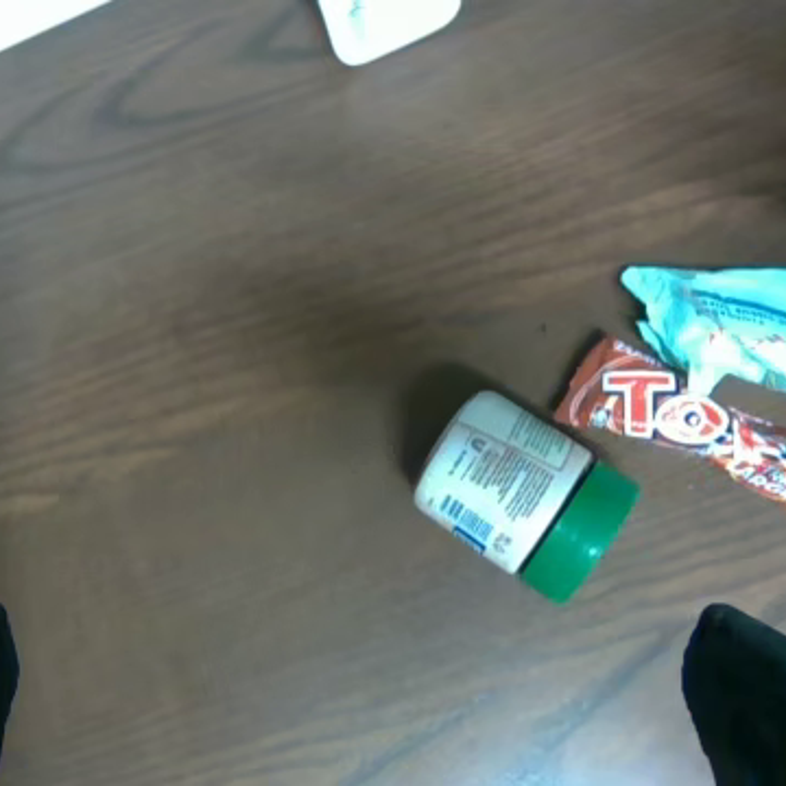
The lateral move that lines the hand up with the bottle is 0.07m right.
